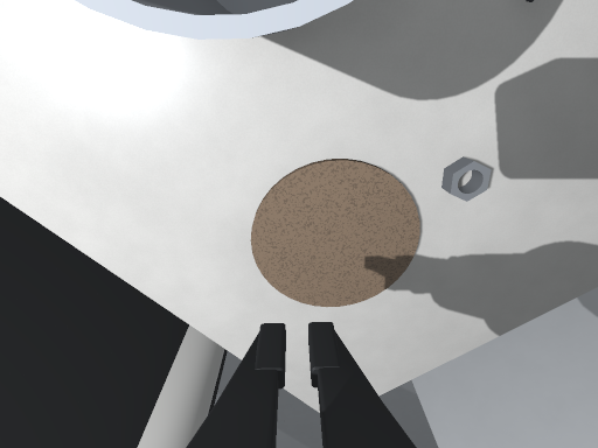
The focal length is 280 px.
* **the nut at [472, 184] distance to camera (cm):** 15
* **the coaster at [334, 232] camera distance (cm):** 16
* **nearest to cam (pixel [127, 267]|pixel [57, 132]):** pixel [57, 132]
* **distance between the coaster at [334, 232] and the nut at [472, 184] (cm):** 8
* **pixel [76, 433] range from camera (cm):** 28
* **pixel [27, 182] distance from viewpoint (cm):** 15
